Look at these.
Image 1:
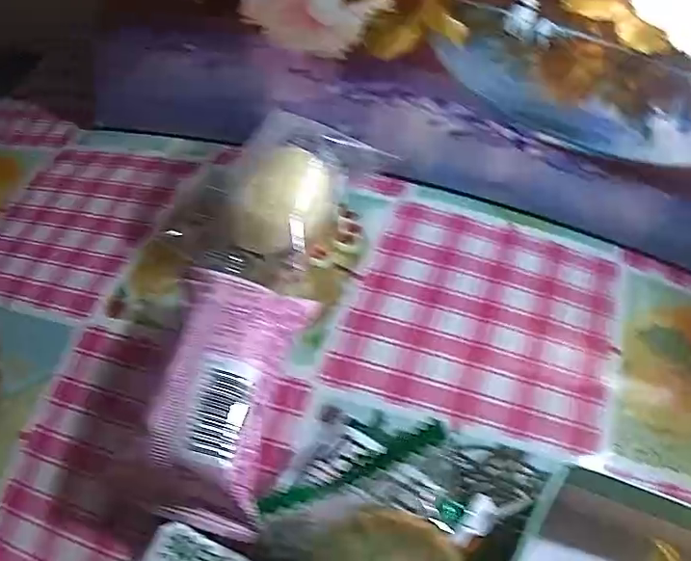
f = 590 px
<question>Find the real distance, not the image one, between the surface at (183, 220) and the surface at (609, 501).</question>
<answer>About 25.4cm apart.</answer>
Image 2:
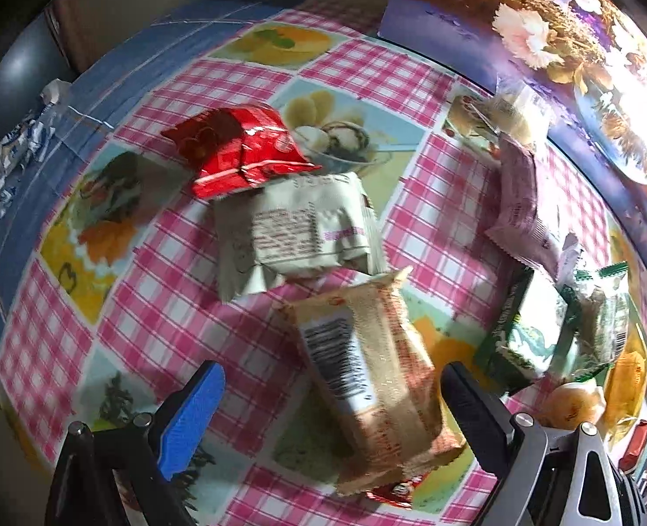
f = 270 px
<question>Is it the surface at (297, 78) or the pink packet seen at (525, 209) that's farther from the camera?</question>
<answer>The surface at (297, 78) lies farther out.</answer>
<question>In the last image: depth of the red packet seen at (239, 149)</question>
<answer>It's 11.7cm away.</answer>
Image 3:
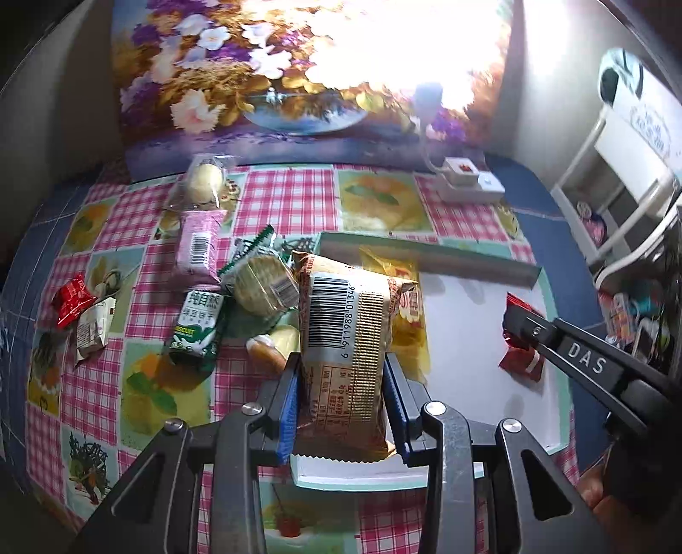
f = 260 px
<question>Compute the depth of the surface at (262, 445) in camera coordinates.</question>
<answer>Looks like 6.4cm.</answer>
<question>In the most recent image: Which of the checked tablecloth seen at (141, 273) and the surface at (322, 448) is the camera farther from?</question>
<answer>The checked tablecloth seen at (141, 273) is farther.</answer>
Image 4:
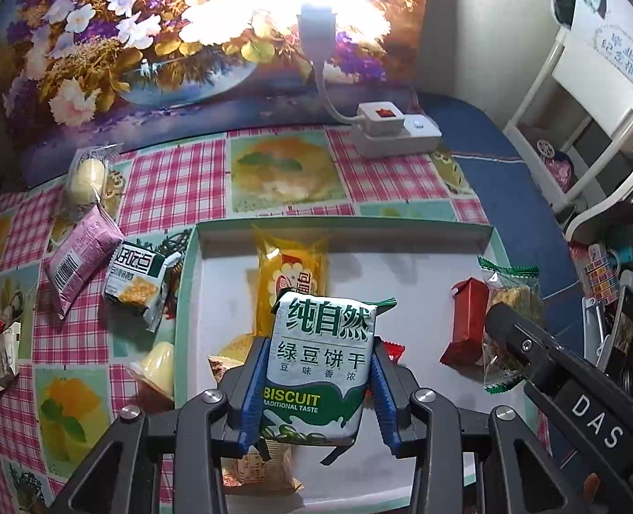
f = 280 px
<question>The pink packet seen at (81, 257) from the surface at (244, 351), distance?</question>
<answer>My estimate is 18.3cm.</answer>
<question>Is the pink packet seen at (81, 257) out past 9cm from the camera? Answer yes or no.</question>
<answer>yes</answer>
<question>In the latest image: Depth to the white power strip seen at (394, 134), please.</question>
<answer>It's about 29.2cm away.</answer>
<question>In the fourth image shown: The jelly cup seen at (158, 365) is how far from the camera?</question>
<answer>15.7cm from the camera.</answer>
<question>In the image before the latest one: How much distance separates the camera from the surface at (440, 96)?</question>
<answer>The surface at (440, 96) sits about 20.7cm away.</answer>
